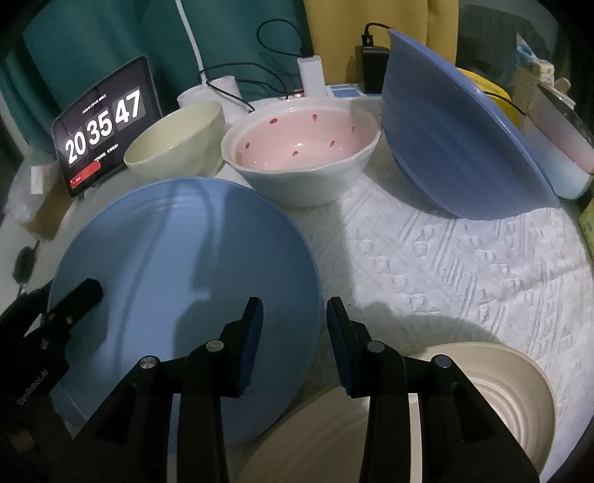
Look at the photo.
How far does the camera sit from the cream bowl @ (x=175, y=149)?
16.4 centimetres
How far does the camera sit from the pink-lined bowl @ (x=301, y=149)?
21.1 centimetres
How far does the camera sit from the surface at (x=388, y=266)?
14.3 centimetres
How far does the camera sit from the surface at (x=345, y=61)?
24.6 centimetres
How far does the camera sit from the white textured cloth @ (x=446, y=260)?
13.5 centimetres
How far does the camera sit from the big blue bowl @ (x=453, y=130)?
7.6 centimetres
